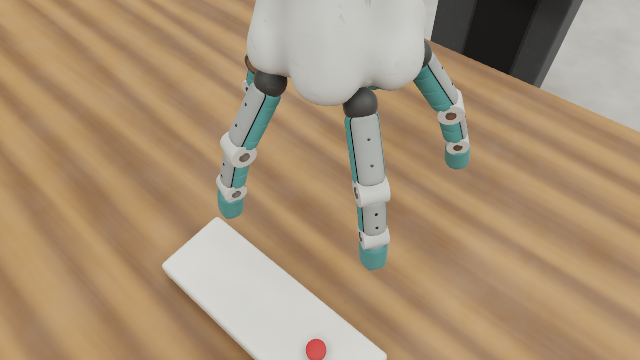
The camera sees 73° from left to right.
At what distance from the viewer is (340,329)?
34.5cm

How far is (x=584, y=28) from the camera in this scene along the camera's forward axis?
198.7 centimetres

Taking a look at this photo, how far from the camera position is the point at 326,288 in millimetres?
388

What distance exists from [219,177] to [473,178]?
282 mm

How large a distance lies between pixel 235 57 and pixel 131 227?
0.275 meters

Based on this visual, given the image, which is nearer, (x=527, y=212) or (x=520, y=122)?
(x=527, y=212)

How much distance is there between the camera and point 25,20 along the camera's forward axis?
0.660 m

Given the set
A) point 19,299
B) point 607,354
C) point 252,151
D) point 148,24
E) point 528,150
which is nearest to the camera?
point 252,151

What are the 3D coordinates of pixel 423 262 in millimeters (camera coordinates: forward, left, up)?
(400, -96, -76)

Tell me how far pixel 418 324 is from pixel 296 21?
271mm

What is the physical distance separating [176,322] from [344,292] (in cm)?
14.8

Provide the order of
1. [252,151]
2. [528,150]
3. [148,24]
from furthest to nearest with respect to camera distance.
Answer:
[148,24], [528,150], [252,151]

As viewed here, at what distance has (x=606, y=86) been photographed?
1754 millimetres

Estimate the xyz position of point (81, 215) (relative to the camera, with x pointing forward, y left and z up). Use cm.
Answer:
(44.4, 24.4, -3.6)

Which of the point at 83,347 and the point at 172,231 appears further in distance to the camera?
the point at 172,231

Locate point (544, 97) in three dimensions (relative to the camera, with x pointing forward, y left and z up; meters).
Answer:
(0.524, -0.272, 0.100)

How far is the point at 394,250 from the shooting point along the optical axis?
16.09 inches

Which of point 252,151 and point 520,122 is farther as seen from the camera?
point 520,122

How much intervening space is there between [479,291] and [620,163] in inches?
8.95

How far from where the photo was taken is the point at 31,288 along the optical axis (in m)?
0.398

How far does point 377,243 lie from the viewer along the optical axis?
0.865ft

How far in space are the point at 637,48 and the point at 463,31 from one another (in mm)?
1326

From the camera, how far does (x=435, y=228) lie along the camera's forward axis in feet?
1.382
